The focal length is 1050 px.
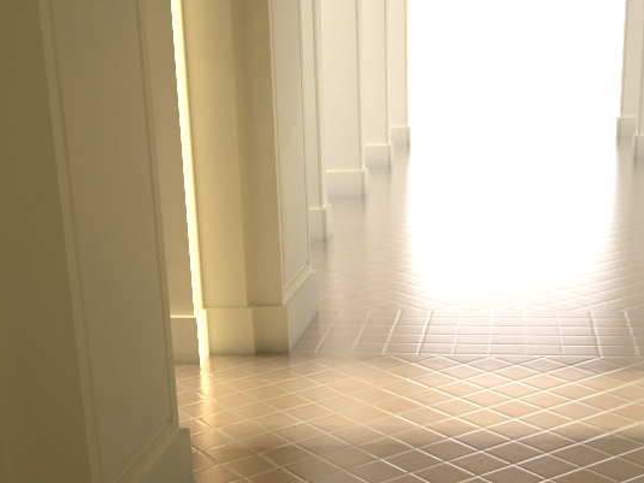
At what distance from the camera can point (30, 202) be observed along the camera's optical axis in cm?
481

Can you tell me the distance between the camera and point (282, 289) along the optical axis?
9429 mm

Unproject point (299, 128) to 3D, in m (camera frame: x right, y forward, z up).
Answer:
(-0.23, 10.20, 1.05)

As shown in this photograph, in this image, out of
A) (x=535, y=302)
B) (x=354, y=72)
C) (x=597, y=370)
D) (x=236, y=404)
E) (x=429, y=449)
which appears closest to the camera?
(x=429, y=449)

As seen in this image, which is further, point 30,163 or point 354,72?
point 354,72

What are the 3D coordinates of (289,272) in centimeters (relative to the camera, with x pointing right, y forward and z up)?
(-30, 974, -29)

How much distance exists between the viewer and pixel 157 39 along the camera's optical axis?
8.76 metres

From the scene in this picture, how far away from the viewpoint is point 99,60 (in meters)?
5.29

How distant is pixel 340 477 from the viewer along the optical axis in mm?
6689

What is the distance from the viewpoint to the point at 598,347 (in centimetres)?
928

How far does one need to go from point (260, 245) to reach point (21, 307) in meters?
4.54

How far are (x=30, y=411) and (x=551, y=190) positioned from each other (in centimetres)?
1389

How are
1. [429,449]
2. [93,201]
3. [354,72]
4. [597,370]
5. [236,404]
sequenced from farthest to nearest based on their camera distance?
[354,72] → [597,370] → [236,404] → [429,449] → [93,201]

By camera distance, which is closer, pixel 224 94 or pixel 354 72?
pixel 224 94

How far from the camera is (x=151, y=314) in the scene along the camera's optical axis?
5966 mm

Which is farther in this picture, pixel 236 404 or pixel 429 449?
pixel 236 404

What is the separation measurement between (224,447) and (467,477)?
5.63 ft

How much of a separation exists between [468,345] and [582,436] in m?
2.30

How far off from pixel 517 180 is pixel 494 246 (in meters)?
5.78

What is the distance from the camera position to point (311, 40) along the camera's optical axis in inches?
557

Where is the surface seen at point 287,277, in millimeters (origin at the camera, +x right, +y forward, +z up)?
(-319, 9630, -331)

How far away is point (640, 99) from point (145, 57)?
16671 mm

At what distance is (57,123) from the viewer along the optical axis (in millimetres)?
4769
